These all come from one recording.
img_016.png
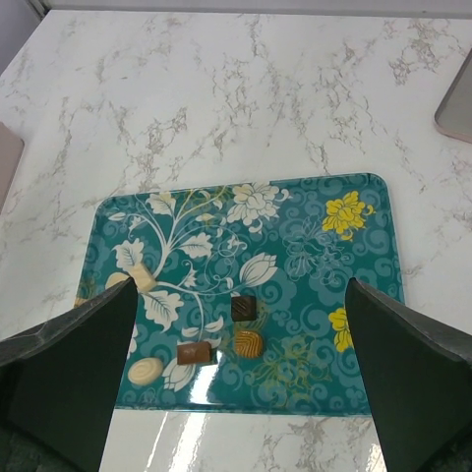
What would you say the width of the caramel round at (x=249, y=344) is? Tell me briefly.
It measures about 2.9 cm.

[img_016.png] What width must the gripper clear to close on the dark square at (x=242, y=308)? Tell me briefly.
Just about 2.7 cm.

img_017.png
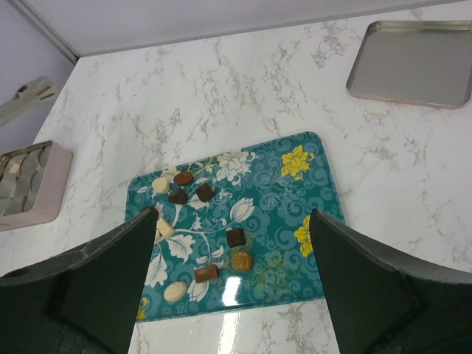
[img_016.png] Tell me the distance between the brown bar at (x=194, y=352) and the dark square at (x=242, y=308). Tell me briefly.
They're about 6.8 cm apart.

